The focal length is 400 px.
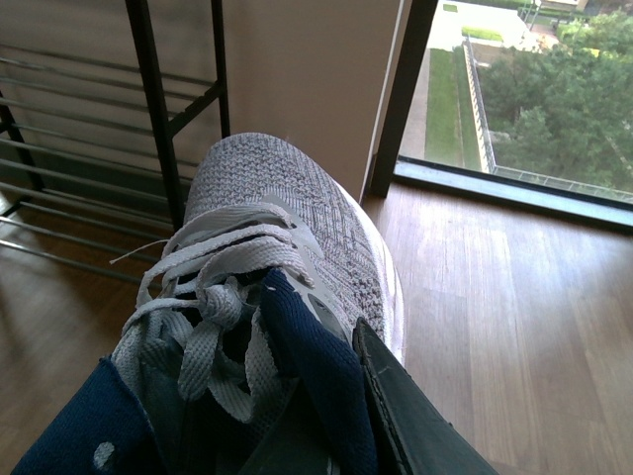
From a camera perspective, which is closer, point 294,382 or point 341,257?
point 294,382

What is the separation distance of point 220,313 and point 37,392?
721 mm

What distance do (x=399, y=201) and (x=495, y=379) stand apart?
55.8cm

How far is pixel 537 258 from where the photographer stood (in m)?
0.985

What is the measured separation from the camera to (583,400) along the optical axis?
2.285 feet

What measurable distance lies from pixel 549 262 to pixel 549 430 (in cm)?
46.3

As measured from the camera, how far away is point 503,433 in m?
0.636

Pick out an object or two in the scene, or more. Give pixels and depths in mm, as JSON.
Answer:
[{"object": "rack", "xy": [158, 108], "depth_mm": 493}]

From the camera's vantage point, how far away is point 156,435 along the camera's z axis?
8.6 centimetres

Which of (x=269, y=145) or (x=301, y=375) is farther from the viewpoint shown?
(x=269, y=145)

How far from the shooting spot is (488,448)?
61.6cm

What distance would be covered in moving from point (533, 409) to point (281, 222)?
0.729 m

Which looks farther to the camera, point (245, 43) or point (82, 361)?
point (82, 361)

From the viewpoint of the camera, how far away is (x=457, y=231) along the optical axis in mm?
1038

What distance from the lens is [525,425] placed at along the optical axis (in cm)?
65.1

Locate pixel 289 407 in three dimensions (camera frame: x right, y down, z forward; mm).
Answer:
(-5, 28, 66)

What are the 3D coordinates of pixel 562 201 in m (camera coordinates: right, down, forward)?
(0.688, -0.115, 1.094)

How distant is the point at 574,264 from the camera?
0.982 metres
